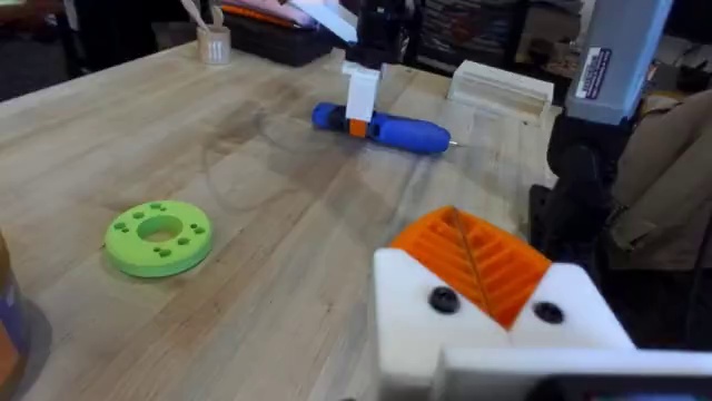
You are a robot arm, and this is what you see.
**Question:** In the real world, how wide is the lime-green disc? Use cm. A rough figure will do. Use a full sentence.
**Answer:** Measured across, the lime-green disc comes to 9 cm.

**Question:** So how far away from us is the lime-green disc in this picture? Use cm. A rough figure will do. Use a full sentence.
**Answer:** Looking through the camera, the lime-green disc is about 39 cm away.

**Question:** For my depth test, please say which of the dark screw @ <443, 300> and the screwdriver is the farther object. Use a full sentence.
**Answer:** Seen from the camera, of the dark screw @ <443, 300> and the screwdriver the further one is the screwdriver.

